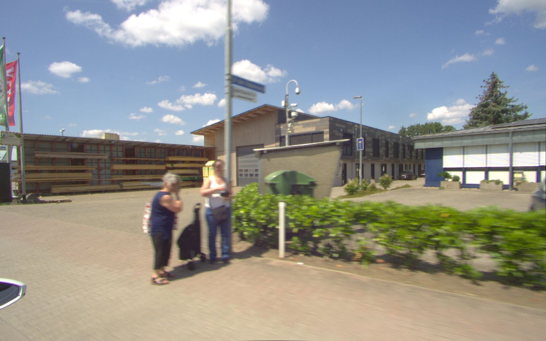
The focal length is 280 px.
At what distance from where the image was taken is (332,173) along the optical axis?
733cm

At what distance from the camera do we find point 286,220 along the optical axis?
5507mm

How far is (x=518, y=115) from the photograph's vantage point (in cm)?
3053

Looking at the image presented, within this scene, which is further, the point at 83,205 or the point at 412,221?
the point at 83,205

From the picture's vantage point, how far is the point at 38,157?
28.7 meters

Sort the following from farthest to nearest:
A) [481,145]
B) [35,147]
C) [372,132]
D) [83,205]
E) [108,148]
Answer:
[372,132] > [108,148] > [35,147] > [481,145] > [83,205]

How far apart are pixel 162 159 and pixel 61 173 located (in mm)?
11366

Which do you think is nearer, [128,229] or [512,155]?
[128,229]

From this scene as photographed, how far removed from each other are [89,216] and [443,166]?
19313 mm

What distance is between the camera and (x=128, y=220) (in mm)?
8527

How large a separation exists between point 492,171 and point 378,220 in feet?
54.3

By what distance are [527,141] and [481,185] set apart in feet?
9.90

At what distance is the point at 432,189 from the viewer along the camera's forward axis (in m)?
17.9

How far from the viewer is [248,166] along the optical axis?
126 feet

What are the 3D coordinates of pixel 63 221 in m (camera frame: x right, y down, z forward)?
(-6.27, 1.30, 8.34)

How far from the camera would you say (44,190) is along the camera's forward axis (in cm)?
2917

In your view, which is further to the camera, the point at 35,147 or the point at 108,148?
the point at 108,148

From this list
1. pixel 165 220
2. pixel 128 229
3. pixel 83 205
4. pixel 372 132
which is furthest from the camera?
pixel 372 132

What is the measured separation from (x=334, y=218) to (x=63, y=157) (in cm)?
3529

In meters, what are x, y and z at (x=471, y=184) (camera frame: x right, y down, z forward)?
(12.09, 0.53, 17.08)

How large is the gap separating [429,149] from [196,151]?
3313cm

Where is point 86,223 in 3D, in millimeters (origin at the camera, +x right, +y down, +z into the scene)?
(-5350, 1305, 7994)

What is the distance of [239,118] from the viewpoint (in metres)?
36.0
